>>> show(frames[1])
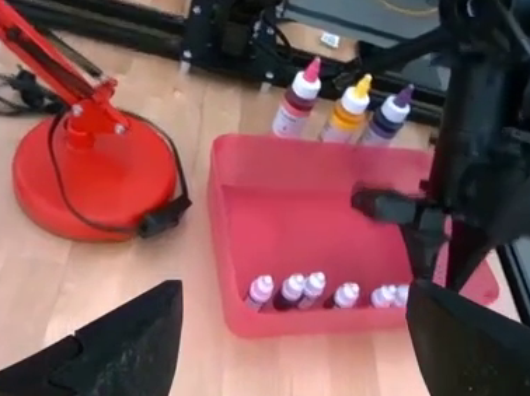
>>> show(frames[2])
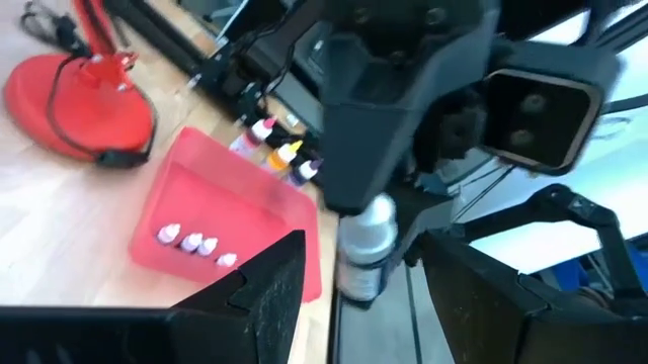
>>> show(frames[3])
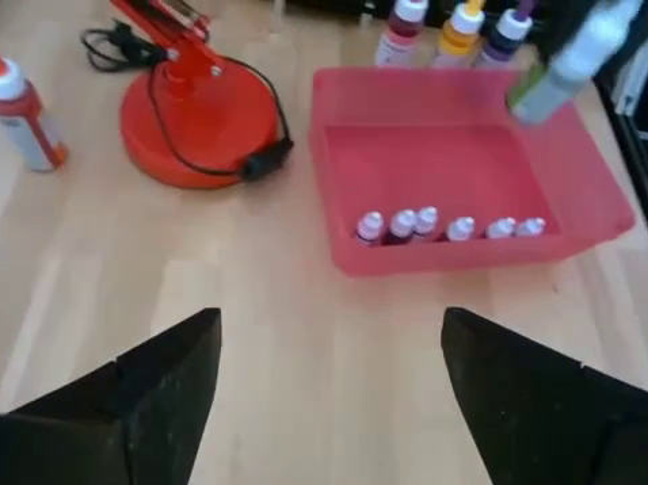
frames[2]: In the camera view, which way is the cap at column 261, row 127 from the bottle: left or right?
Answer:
left
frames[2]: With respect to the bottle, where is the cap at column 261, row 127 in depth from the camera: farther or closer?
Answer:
farther
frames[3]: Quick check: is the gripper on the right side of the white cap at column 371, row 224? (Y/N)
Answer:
N
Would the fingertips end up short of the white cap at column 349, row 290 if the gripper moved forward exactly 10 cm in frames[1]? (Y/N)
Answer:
Y
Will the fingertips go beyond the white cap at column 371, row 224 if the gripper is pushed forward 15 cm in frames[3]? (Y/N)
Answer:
N
